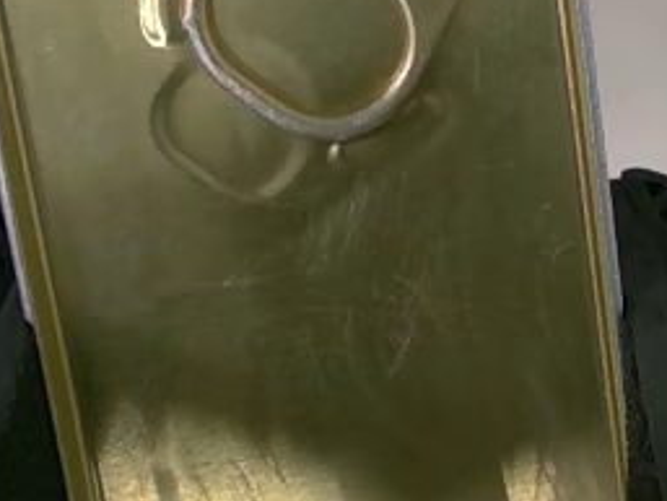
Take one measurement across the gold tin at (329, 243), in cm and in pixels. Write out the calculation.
Physical size ≈ 5.2 cm
Edges: (25, 289), (602, 203)
Size in pixels = √((602 - 25)² + (289 - 203)²) = 583 px
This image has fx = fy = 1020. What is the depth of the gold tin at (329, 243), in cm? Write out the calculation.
Depth = focal length × physical size / size in pixels = 1020 × 5.2 / 583 = 9.1 cm
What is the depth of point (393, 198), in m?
0.091
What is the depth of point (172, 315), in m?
0.091
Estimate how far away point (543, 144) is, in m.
0.092
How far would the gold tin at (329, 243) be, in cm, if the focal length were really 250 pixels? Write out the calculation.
Depth = focal length × physical size / size in pixels = 250 × 5.2 / 583 = 2.2 cm
